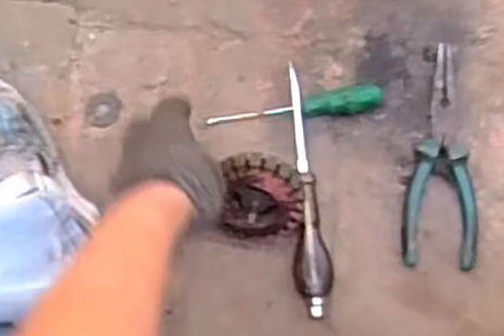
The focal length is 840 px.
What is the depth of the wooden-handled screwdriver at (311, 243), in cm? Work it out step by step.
Edges: (290, 62), (325, 316)
True span across the view ~ 21.3 cm
Apparent span = sqrt((325 - 290)**2 + (316 - 62)**2) = 256 px
Distance from the camera = focal length * true span / apparent span = 840 * 21.3 / 256 = 69.9 cm
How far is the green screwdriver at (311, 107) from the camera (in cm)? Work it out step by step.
Edges: (206, 124), (382, 90)
True span across the view ~ 15.3 cm
Apparent span = sqrt((382 - 206)**2 + (124 - 90)**2) = 179 px
Distance from the camera = focal length * true span / apparent span = 840 * 15.3 / 179 = 71.8 cm
